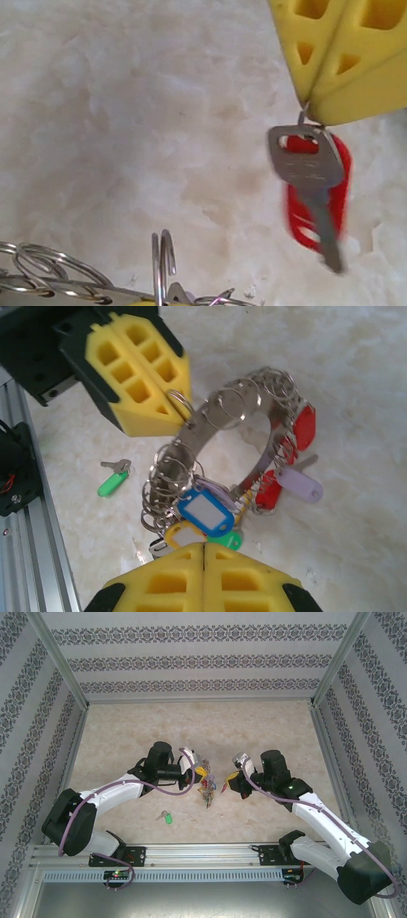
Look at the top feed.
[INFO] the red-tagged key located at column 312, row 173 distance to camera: 140 millimetres
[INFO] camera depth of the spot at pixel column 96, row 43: 411 millimetres
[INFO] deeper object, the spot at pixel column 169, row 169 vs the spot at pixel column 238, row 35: the spot at pixel column 238, row 35
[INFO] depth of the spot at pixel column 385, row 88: 126 millimetres
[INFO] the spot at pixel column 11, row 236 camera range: 271 millimetres
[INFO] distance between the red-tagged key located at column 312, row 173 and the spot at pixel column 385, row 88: 31 millimetres
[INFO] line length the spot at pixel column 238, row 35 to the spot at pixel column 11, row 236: 290 millimetres
